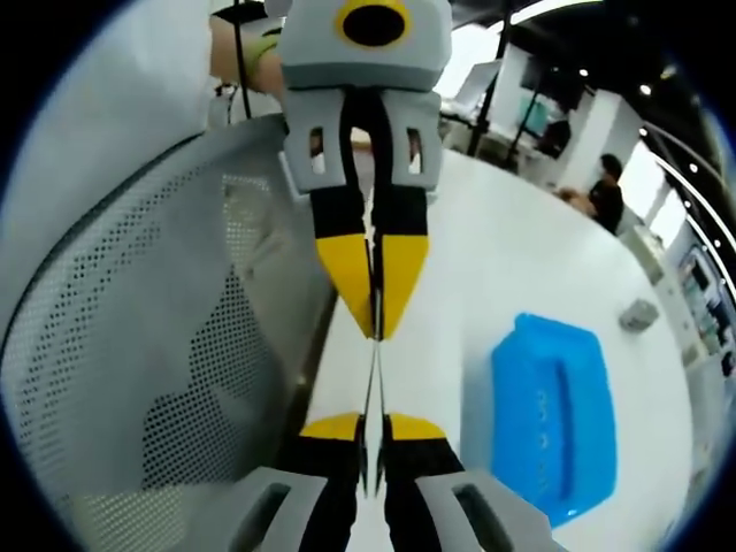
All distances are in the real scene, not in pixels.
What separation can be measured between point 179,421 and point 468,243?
353mm

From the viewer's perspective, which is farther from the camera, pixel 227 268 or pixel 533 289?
pixel 533 289

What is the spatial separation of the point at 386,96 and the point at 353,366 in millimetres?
179

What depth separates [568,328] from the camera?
17.3cm

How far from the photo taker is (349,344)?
0.624 feet

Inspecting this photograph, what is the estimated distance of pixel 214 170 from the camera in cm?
12.5

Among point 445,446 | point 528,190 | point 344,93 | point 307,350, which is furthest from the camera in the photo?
point 528,190

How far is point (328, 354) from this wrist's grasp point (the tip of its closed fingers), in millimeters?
69

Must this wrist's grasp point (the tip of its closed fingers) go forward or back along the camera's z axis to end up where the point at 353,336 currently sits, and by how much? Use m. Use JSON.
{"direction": "forward", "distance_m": 0.070}

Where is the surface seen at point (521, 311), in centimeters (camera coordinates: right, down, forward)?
(17.3, 2.0, 24.4)

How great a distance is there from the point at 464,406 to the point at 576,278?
345mm

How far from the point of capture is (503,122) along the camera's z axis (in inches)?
105.95

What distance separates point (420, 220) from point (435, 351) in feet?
0.415

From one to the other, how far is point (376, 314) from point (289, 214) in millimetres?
140

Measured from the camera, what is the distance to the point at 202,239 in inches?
5.18

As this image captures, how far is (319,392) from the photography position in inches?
6.38

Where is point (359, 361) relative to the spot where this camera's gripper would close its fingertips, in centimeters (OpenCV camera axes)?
(-1.3, -1.0, 5.7)

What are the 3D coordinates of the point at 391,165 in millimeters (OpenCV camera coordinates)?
(9, -59, 102)

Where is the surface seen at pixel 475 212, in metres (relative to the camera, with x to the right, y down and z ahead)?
(0.174, -0.136, 0.367)

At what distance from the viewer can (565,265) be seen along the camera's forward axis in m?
0.334

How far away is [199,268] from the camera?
132 mm

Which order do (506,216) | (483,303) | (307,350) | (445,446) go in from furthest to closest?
(506,216) > (483,303) > (307,350) > (445,446)

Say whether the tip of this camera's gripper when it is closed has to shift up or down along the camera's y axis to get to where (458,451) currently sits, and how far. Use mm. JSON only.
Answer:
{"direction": "down", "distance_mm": 56}

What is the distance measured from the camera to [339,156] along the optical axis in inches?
3.87

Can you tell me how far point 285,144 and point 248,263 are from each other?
104 mm

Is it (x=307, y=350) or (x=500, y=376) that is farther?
(x=307, y=350)

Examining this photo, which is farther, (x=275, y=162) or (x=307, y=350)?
(x=307, y=350)
